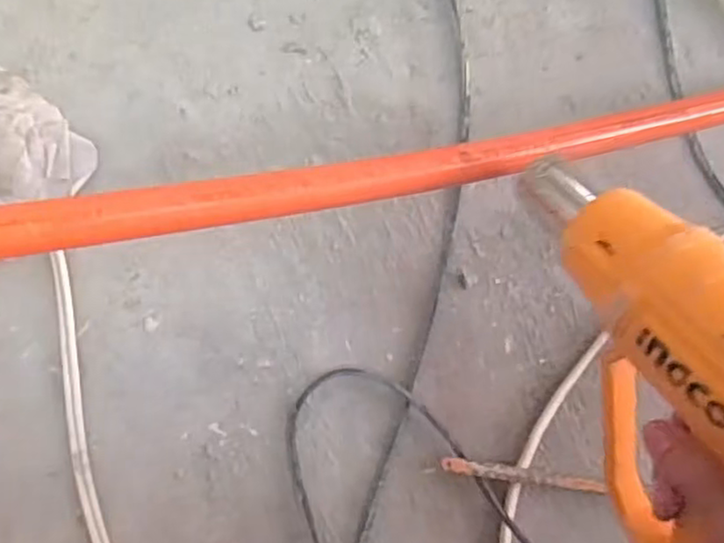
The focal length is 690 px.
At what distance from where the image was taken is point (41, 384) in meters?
0.55

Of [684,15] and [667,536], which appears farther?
[684,15]

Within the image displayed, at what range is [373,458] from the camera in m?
0.56

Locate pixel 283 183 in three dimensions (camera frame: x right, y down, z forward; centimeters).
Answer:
(-4.2, -4.7, 36.3)

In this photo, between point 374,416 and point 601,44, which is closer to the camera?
point 374,416

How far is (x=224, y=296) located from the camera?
0.57m

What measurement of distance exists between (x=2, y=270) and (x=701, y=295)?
0.52 metres

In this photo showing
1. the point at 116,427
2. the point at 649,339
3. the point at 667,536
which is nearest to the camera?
the point at 649,339

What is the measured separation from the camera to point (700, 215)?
603 mm

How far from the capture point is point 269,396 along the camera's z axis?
0.56 m

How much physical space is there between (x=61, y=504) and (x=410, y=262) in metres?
0.34

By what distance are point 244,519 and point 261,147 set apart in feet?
1.01

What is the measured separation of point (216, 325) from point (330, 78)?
237mm

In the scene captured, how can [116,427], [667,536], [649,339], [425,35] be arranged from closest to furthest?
1. [649,339]
2. [667,536]
3. [116,427]
4. [425,35]

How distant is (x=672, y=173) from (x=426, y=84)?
0.748 feet

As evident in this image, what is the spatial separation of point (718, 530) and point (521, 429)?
0.790 feet

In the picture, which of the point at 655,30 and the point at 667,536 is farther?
the point at 655,30

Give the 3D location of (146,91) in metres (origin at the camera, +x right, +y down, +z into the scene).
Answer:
(-0.190, -0.158, 0.595)

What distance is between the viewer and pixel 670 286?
0.32m

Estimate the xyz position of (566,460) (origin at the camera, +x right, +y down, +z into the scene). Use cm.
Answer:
(16.4, 15.2, 56.4)

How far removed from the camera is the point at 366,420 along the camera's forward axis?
55.9cm

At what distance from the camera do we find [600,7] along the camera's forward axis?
0.63 m

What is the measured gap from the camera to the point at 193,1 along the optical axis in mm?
608
